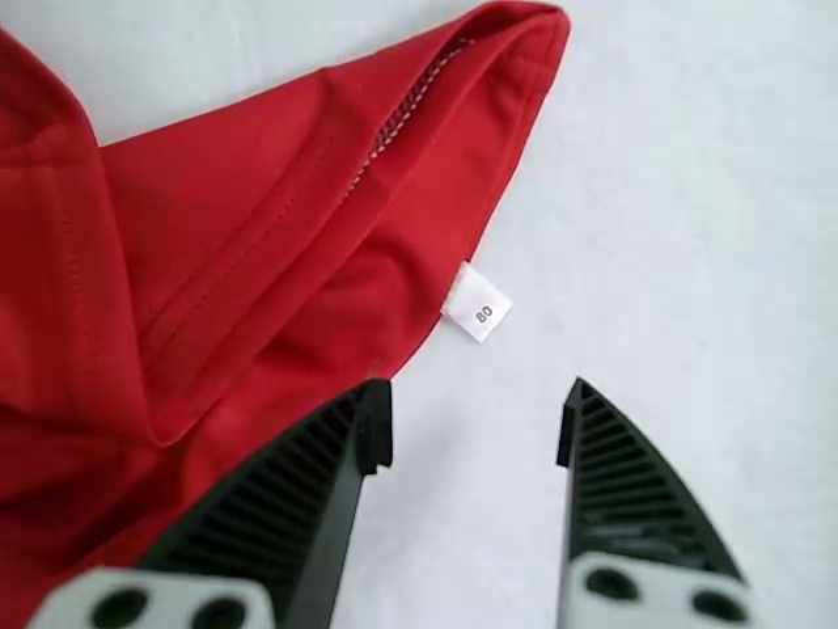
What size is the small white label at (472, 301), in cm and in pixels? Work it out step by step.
True size: about 1.6 cm
Endpoints: (453, 286), (499, 323)
Apparent size = sqrt((499 - 453)^2 + (323 - 286)^2) = 59 px
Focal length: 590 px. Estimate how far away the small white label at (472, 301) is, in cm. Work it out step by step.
Depth = focal length * true size / apparent size = 590 * 1.6 / 59 = 16.0 cm
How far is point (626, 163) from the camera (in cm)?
15.2
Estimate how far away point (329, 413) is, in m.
0.114
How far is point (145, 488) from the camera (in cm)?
16.7
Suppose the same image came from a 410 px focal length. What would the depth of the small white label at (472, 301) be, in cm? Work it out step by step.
Depth = focal length * true size / apparent size = 410 * 1.6 / 59 = 11.1 cm
